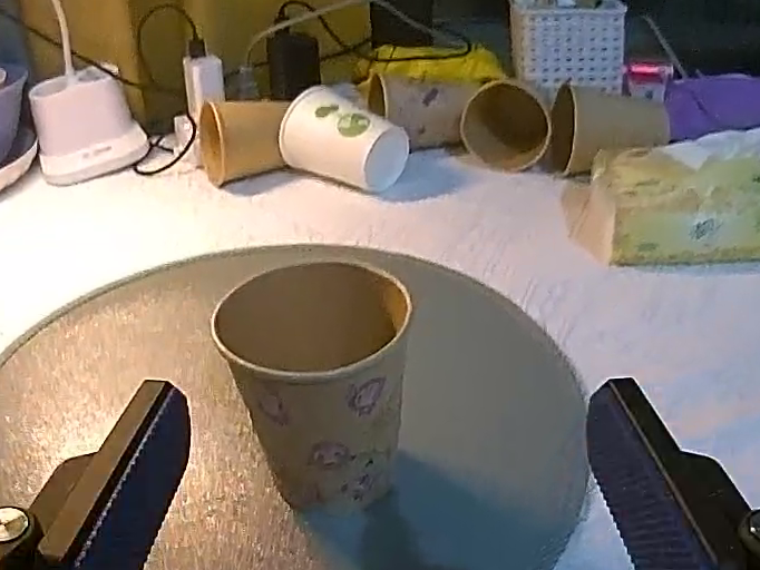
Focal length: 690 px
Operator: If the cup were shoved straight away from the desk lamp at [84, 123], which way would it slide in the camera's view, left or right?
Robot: right
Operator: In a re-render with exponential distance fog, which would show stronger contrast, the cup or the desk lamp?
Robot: the cup
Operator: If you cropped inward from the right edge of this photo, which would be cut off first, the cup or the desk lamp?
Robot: the cup
